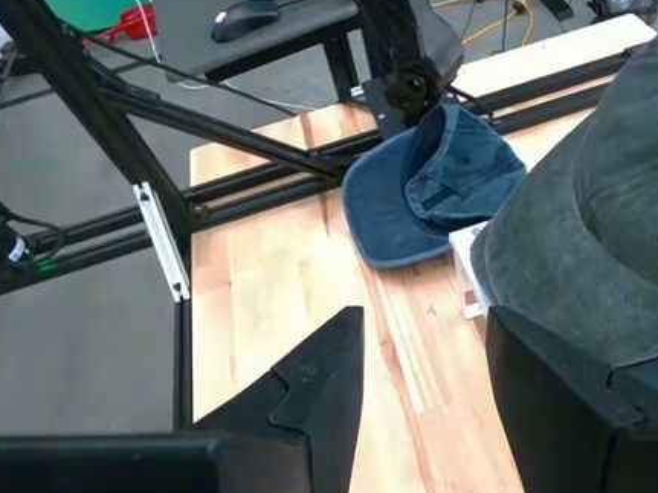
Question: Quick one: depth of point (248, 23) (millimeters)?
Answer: around 877 millimeters

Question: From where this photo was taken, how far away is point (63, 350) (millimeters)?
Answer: around 1800 millimeters

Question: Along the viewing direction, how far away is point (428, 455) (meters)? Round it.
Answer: around 0.45 meters

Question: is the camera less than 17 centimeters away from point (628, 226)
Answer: no

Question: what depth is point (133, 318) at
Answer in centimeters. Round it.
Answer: around 180 centimeters

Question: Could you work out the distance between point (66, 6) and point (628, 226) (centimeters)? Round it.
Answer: around 353 centimeters

